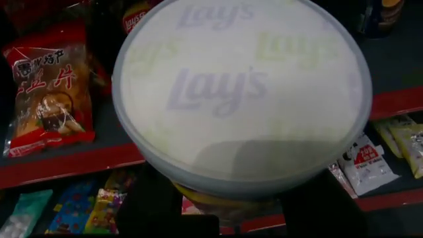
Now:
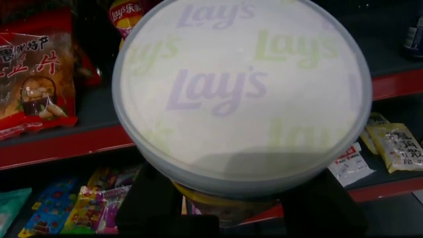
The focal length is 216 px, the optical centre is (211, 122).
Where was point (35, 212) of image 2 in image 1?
[57, 214]
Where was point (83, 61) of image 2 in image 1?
[98, 71]
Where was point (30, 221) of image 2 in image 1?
[53, 223]
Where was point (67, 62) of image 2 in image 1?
[83, 75]
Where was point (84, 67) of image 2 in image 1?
[99, 76]
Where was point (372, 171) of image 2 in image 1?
[396, 176]
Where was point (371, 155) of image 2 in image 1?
[396, 159]
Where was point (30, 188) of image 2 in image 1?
[50, 190]
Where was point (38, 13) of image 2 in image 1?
[53, 25]
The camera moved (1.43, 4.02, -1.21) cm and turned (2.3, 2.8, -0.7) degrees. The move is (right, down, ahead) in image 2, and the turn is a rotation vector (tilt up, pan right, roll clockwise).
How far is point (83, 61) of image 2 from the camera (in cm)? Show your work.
Same point in image 1: (98, 71)
Lens distortion: small
Corrected for the turn = (98, 71) rotated by (-2.3, -2.8, 0.7) degrees = (86, 77)
Disparity in y = 77 - 61 = 16 px
Pixels from centre = 77 - 122 = -45 px
Depth = (focal length × move down - pixels from centre × move ahead) / disparity = (216 × 4.02 - (-45) × (-1.21)) / 16 = (868.32 - 54.45) / 16 = 813.87 / 16 = 50.9 cm
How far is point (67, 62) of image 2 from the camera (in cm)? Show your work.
Same point in image 1: (83, 75)
Lens distortion: small
Corrected for the turn = (83, 75) rotated by (-2.3, -2.8, 0.7) degrees = (70, 81)
Disparity in y = 81 - 62 = 19 px
Pixels from centre = 81 - 122 = -41 px
Depth = (focal length × move down - pixels from centre × move ahead) / disparity = (216 × 4.02 - (-41) × (-1.21)) / 19 = (868.32 - 49.61) / 19 = 818.71 / 19 = 43.1 cm
